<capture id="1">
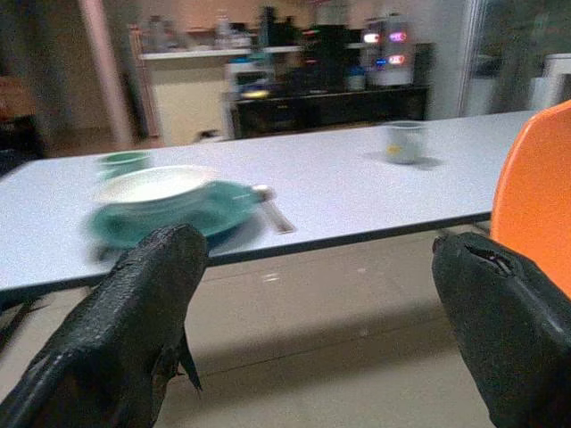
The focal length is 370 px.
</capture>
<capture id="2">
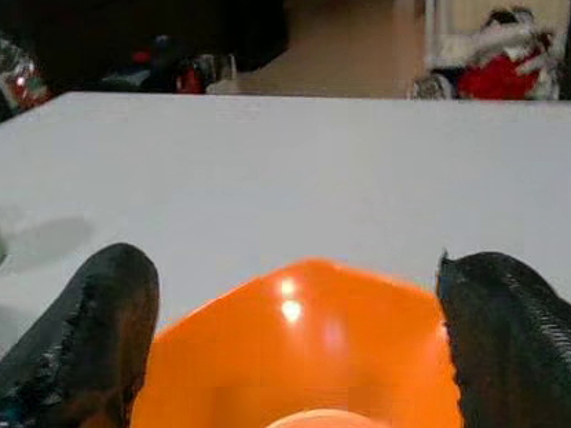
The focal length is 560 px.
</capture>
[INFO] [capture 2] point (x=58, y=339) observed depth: 65 mm
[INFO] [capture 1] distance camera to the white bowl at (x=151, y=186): 524 mm
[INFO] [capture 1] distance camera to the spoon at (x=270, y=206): 563 mm
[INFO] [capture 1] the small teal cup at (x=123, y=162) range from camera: 563 mm
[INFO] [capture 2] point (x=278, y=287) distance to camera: 307 mm
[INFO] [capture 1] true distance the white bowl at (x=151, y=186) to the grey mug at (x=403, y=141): 500 mm
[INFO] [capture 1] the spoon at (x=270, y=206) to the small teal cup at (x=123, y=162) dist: 239 mm
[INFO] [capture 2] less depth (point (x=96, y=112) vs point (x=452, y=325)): Point (x=452, y=325)
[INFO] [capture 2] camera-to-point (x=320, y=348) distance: 301 mm
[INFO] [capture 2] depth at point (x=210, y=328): 291 mm
